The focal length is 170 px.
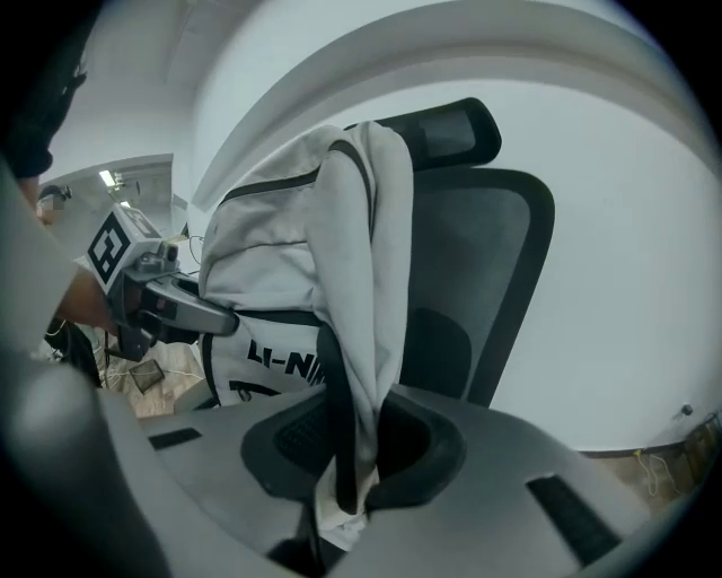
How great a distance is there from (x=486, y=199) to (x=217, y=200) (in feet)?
5.357

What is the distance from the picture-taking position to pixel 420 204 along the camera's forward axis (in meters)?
0.314

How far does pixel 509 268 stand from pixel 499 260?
23 millimetres

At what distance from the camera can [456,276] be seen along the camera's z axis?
0.296m

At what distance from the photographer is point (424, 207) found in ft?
1.018

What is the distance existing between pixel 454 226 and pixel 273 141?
32.30 inches

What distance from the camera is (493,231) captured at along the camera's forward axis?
0.250 m

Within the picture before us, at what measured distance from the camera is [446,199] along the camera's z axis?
286 millimetres

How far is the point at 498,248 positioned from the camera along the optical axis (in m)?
0.251

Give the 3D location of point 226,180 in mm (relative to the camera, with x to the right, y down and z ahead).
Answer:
(-901, -738, 831)

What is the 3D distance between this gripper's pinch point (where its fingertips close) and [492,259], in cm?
30.4

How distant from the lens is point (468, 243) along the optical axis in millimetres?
278

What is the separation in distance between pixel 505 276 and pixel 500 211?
115 millimetres

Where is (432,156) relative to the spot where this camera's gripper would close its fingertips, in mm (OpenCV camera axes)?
(150, -328, 172)

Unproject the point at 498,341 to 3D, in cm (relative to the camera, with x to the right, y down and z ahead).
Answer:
(24.0, 8.9, 24.9)

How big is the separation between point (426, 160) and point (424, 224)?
5.41 inches

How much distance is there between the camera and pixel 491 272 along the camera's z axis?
26.1cm

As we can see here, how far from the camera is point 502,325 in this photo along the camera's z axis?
247 millimetres

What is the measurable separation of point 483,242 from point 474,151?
0.177 metres

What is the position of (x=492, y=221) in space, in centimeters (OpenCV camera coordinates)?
(23.2, -12.4, 24.8)
